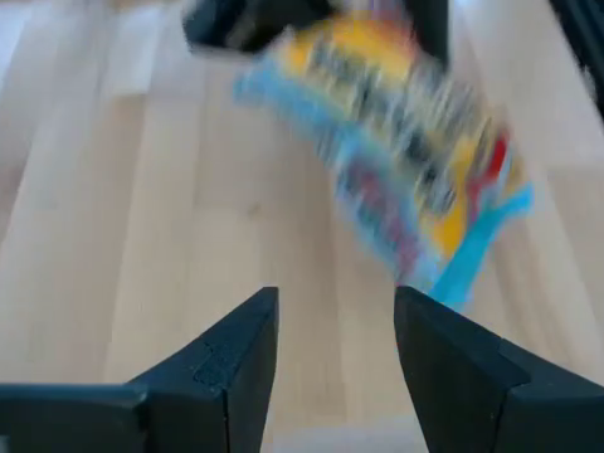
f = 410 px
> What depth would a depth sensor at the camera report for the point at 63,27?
15.2 inches
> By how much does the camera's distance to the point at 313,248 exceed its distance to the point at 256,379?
7.2 inches
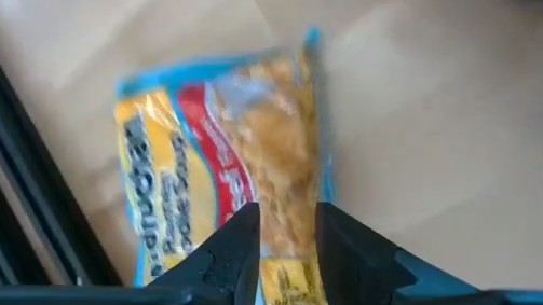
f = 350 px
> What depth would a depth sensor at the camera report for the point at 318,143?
6.6 inches
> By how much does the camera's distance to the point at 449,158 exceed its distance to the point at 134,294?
4.6 inches
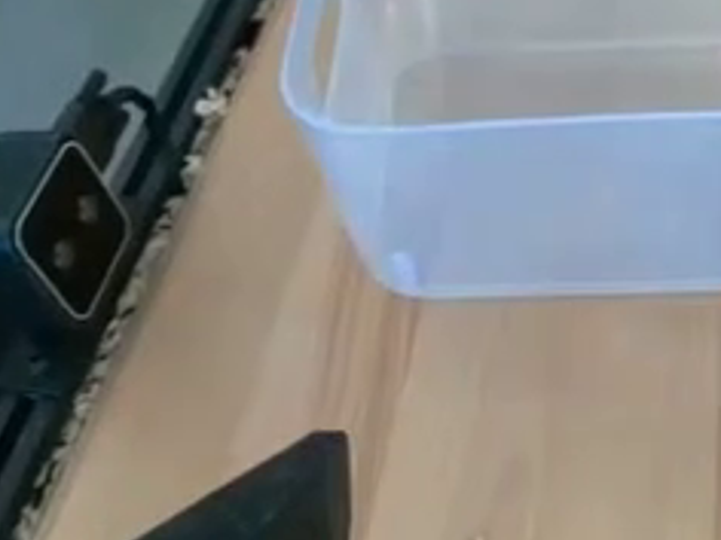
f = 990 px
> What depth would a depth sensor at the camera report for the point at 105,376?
12.9 inches
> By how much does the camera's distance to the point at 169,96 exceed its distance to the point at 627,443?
5.1 inches
